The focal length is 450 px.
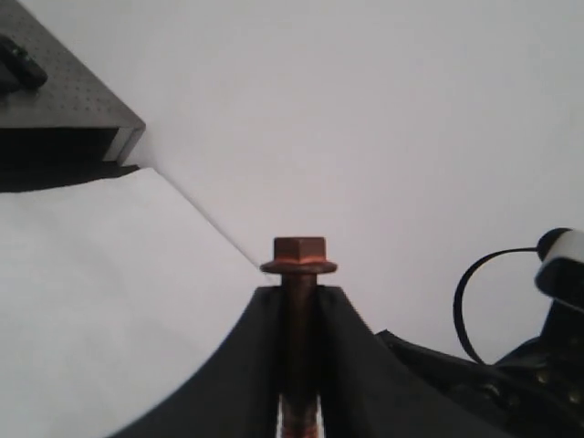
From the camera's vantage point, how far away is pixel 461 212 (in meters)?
0.64

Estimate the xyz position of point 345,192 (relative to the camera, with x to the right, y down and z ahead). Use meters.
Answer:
(0.081, -0.011, 0.693)

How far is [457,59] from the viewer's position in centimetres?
60.7

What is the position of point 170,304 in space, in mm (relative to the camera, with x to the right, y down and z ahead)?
(-155, 133, 574)

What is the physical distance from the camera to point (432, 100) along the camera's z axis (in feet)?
2.06

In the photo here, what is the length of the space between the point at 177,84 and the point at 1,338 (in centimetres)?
47.7

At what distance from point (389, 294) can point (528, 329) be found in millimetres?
196

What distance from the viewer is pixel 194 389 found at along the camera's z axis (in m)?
0.07

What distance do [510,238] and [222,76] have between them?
1.620ft

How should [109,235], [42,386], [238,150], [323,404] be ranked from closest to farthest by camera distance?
[323,404], [42,386], [109,235], [238,150]

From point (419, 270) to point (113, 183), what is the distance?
0.49 meters

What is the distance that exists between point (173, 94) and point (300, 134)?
9.17 inches

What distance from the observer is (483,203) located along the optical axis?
630 mm

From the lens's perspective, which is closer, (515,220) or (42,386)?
(42,386)

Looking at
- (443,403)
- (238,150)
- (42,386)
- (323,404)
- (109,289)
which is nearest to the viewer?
(443,403)

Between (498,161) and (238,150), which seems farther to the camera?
(238,150)

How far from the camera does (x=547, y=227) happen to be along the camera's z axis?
0.61m

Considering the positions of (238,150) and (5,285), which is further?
(238,150)

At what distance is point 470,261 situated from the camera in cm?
65.1

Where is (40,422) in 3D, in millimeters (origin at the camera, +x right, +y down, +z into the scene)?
(-205, 182, 369)

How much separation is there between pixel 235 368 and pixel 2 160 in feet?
2.00

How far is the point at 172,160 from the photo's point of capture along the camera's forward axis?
78.4 centimetres

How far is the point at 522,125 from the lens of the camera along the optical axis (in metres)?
0.60
